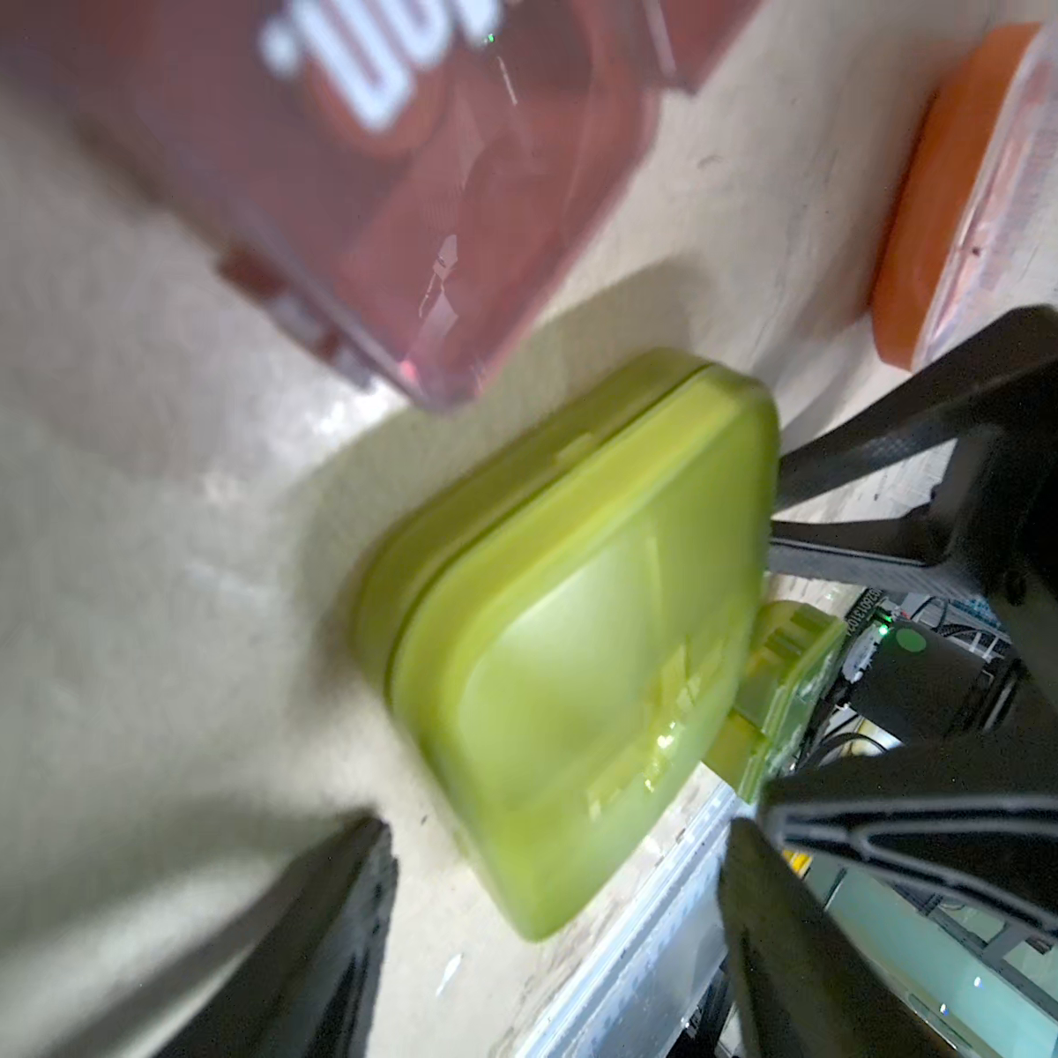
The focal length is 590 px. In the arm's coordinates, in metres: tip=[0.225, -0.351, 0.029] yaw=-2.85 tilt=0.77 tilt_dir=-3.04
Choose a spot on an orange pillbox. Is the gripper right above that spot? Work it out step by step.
Orange pillbox: pixel (967, 184)
Going straight down, the gripper lands at: (505, 787)
Gap right in the picture ≈ 0.123 m
Gap up in the picture ≈ 0.078 m
Picture right, in the arm's axes = (cos(yaw), sin(yaw)) = (cos(-2.85), sin(-2.85)) = (-0.958, -0.287)
Picture up, in the arm's axes = (-sin(yaw), cos(yaw)) = (0.287, -0.958)
Move = gap right × picture right + gap up × picture up = 0.123 × (-0.958, -0.287) + 0.078 × (0.287, -0.958) = (-0.095, -0.110) m
New position = tip + move = (0.225, -0.351) + (-0.095, -0.110) = (0.130, -0.461) m
Length of the move = √((-0.095)² + (-0.110)²) = 0.145 m
Lined up (within 0.02 m)? 0.145 ≥ 0.02, so no
